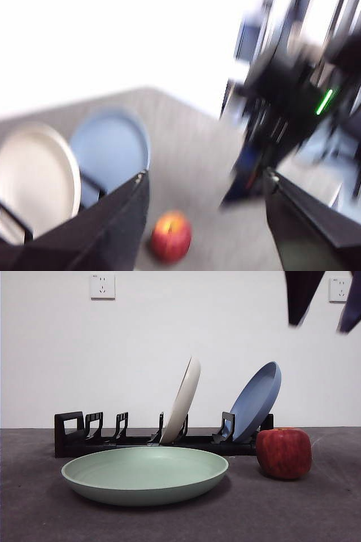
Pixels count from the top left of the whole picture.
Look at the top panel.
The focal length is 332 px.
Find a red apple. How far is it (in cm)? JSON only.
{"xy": [170, 236], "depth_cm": 56.8}
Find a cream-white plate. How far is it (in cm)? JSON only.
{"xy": [34, 179], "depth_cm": 57.1}
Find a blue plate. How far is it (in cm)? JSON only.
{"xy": [110, 149], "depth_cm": 68.2}
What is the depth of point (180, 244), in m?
0.566
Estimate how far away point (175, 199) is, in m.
0.745
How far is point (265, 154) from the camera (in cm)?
41.2
